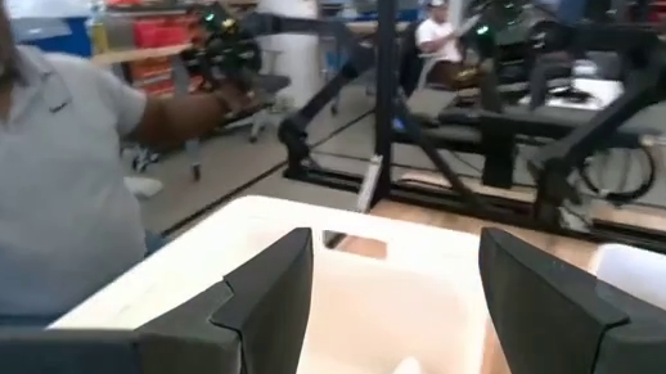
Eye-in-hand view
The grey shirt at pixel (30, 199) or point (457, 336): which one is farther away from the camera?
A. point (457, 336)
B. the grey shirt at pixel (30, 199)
B. the grey shirt at pixel (30, 199)
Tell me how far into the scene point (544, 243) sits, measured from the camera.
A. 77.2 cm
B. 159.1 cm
A. 77.2 cm
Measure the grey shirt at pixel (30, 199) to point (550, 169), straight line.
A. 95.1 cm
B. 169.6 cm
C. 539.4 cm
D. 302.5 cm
A. 95.1 cm
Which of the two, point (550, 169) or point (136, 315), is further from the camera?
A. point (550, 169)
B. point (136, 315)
A. point (550, 169)
